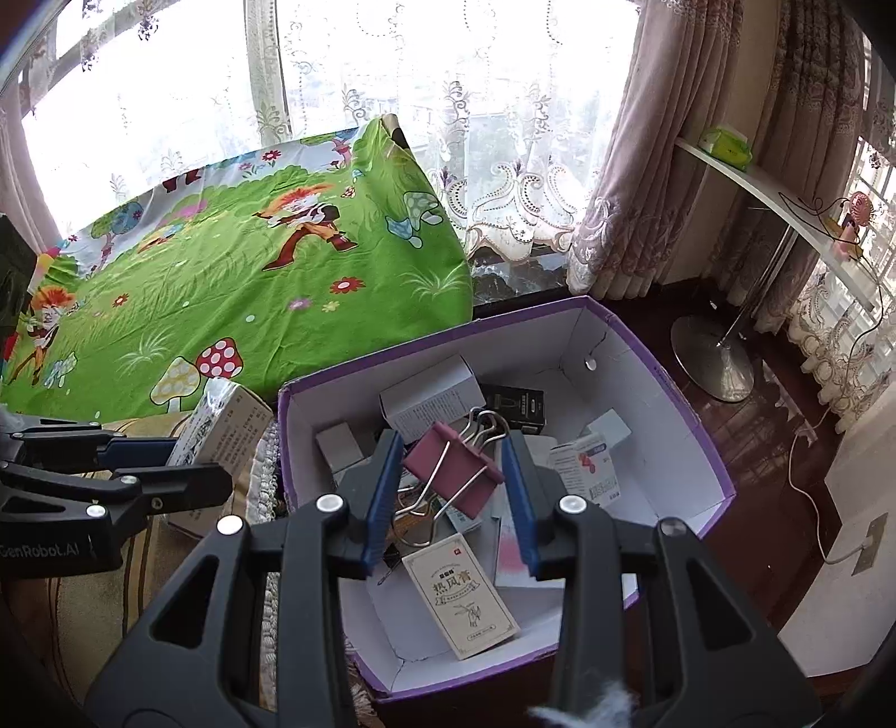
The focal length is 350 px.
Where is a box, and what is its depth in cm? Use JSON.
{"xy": [443, 392], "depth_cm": 28.3}
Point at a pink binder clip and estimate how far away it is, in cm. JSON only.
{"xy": [449, 461], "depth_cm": 10.8}
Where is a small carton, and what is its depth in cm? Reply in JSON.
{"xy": [225, 428], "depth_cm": 11.8}
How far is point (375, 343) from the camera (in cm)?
28.5
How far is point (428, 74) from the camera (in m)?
0.589
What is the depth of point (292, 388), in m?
0.249
